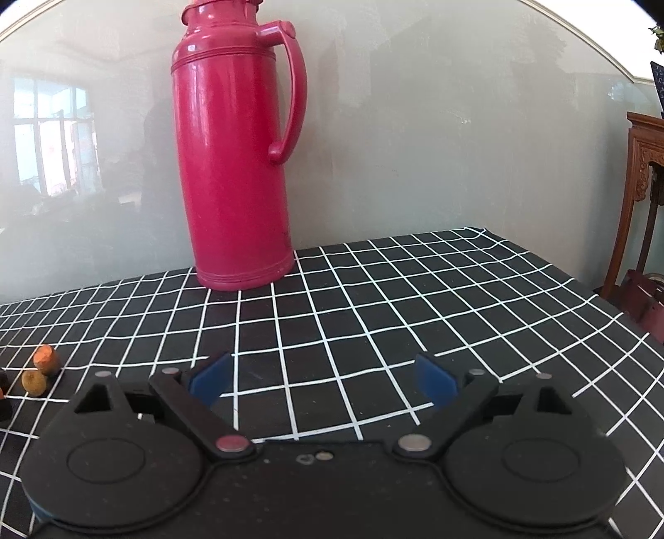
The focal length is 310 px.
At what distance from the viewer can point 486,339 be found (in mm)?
245

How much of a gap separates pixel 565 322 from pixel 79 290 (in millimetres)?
647

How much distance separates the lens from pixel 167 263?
1.443 feet

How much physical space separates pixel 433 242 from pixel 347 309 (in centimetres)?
22.9

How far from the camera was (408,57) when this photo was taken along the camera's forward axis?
388mm

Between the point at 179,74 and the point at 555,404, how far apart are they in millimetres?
402

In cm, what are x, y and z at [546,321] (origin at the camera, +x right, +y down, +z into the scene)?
(22.3, 4.0, 25.3)

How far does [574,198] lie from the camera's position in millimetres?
578

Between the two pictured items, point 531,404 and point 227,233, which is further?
point 227,233

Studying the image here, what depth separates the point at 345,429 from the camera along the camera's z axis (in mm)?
180

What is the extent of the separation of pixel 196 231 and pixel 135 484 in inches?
13.60

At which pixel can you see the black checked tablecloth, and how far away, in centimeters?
[373, 314], 29.7 centimeters

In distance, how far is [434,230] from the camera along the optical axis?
52.1 centimetres

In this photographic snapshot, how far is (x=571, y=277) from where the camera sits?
0.322 meters

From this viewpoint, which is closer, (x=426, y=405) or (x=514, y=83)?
(x=426, y=405)

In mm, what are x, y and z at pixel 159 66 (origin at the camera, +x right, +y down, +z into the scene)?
(-240, -311, 318)

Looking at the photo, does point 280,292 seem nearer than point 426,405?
No

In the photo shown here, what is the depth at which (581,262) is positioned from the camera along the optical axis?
675 millimetres

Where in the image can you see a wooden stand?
[628, 186]
